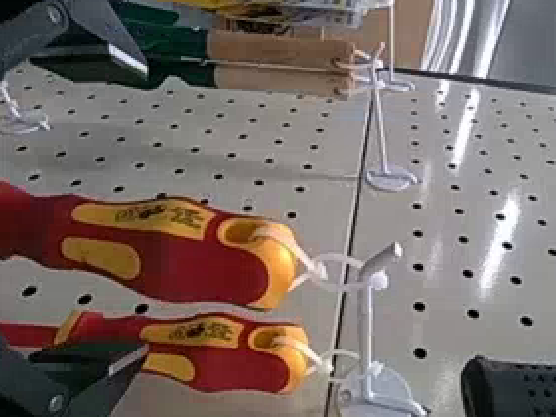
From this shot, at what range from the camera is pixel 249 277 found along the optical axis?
0.123m

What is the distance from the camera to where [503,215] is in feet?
0.951

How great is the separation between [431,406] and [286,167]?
20.1 cm

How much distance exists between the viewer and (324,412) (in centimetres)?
18.5

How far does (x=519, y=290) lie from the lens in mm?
234

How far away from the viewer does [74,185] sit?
12.56 inches

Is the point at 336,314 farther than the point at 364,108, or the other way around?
the point at 364,108

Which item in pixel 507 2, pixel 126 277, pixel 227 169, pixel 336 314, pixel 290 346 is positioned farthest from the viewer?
pixel 507 2

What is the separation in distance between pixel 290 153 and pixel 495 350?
0.210 m

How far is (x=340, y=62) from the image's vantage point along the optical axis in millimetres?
273

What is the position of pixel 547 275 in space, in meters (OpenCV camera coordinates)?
(0.165, 0.041, 0.244)

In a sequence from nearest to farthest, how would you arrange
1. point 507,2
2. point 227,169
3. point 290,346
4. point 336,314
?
point 290,346 < point 336,314 < point 227,169 < point 507,2

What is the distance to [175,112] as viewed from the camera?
1.321ft

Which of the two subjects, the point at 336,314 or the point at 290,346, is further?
the point at 336,314

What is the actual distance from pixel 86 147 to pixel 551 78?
1.336m

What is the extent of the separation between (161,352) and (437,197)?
0.217 m

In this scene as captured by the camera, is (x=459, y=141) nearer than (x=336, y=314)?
No

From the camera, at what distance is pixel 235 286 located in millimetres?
125

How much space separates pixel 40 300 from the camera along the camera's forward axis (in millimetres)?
238

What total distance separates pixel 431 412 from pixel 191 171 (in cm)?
22.7

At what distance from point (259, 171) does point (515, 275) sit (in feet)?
0.627

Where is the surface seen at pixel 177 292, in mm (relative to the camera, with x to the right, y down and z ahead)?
(-28, 24, 128)

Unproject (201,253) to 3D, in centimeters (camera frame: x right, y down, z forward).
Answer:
(-2.1, 1.3, 12.5)
